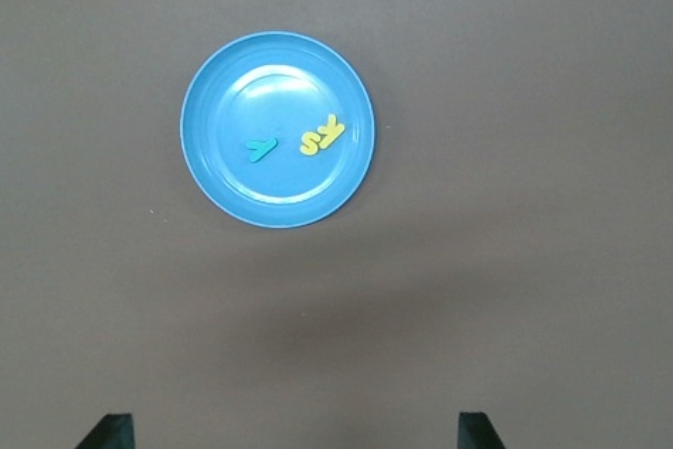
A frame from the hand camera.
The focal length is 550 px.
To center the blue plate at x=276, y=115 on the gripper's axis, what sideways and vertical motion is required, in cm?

left 4.9, up 13.1

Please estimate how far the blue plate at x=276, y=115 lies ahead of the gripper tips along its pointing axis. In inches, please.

16.4

